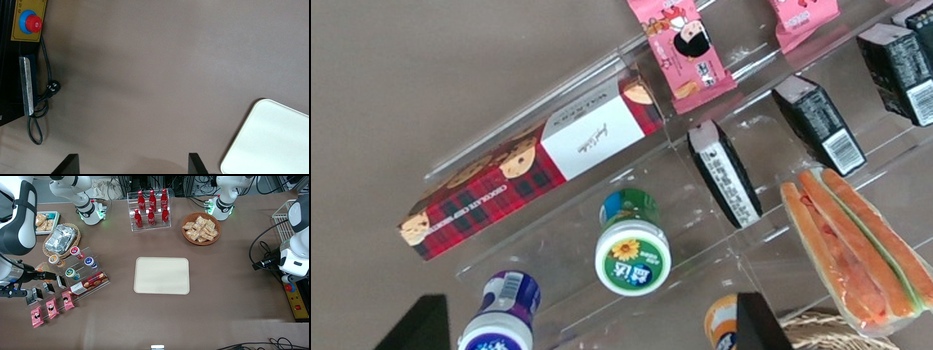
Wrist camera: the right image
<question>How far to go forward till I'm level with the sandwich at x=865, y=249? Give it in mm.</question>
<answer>146</answer>
